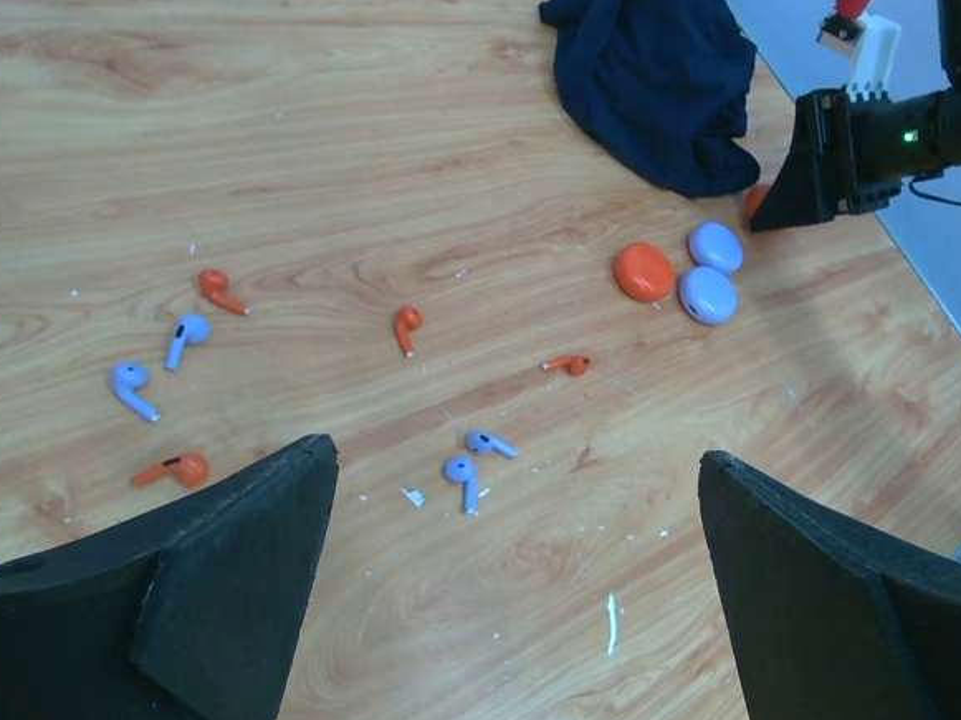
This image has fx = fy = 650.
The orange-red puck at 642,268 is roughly 0.048 m across.
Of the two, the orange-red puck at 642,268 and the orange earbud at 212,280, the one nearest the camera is the orange earbud.
